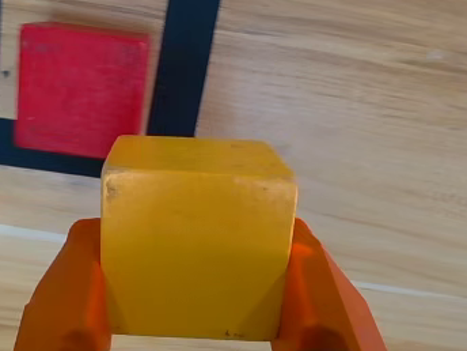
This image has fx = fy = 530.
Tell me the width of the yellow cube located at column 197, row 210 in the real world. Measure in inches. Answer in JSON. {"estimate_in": 1.7}
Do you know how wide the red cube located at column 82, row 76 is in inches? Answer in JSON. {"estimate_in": 1.7}
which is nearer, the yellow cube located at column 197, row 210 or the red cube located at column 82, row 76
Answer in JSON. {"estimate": "yellow cube"}
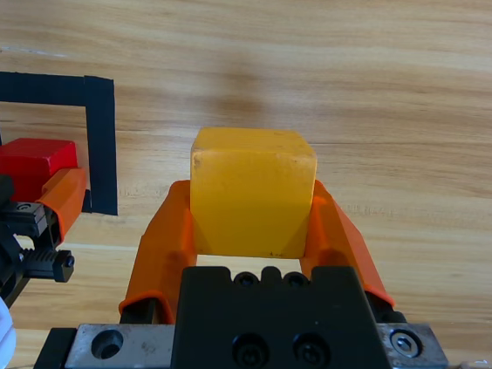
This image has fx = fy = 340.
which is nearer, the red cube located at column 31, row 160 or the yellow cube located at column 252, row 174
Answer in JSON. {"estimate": "yellow cube"}
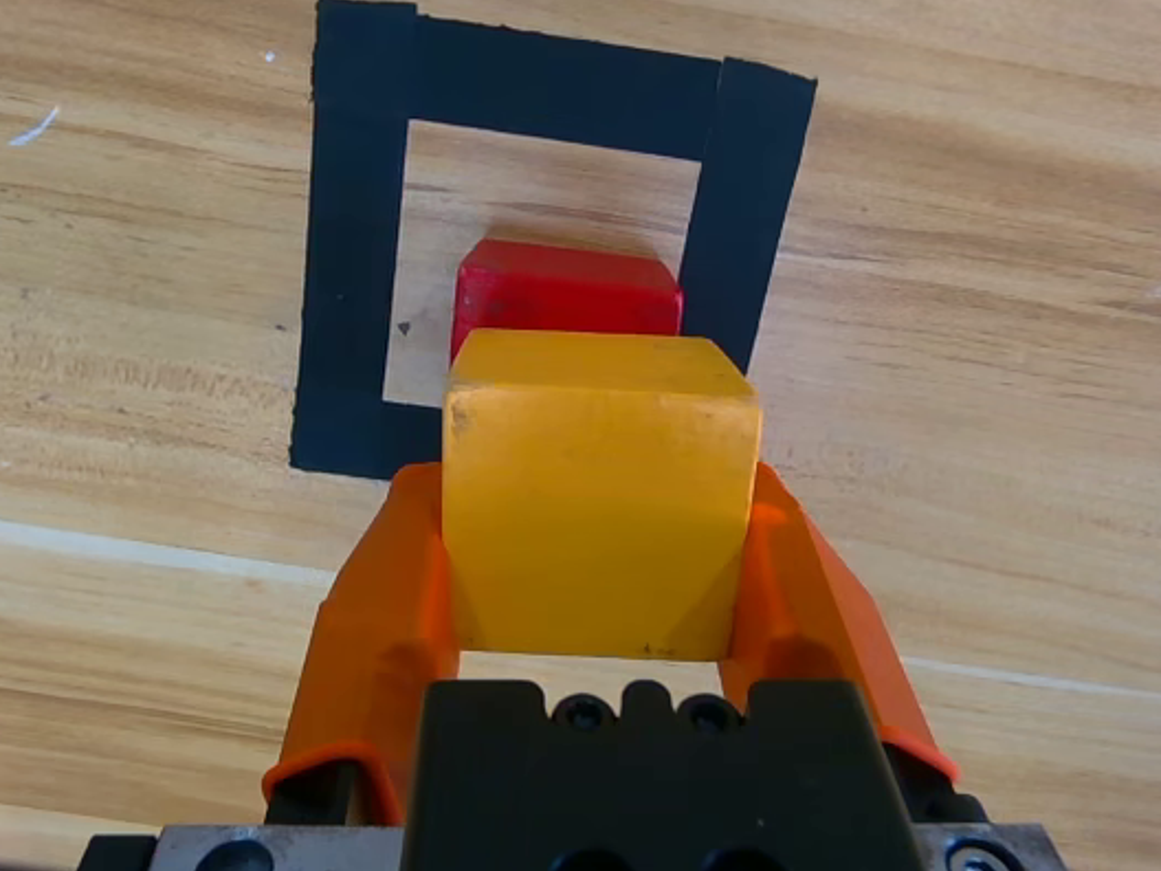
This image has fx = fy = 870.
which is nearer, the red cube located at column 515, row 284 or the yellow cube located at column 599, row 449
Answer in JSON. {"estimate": "yellow cube"}
